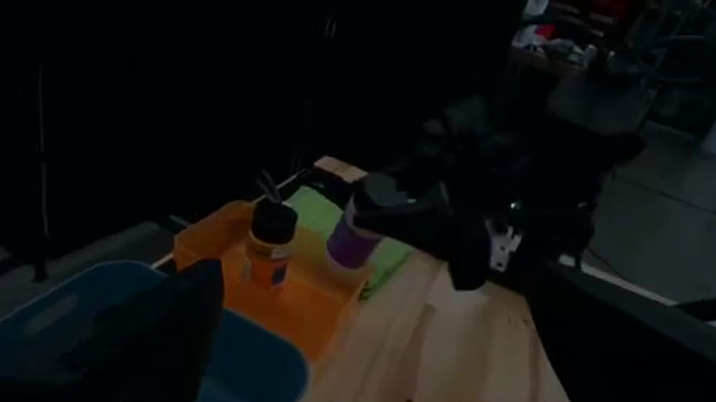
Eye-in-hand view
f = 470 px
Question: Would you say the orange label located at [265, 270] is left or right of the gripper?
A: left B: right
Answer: A: left

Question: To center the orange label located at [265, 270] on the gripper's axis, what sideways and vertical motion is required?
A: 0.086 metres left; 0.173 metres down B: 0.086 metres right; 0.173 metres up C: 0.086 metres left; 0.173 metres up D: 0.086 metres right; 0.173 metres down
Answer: A: 0.086 metres left; 0.173 metres down

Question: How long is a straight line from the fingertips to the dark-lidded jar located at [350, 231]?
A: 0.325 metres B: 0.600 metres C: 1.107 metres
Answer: A: 0.325 metres

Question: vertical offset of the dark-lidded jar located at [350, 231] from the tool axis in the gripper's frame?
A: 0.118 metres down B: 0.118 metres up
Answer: A: 0.118 metres down

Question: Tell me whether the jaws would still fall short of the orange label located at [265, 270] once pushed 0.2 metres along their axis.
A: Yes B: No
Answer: A: Yes

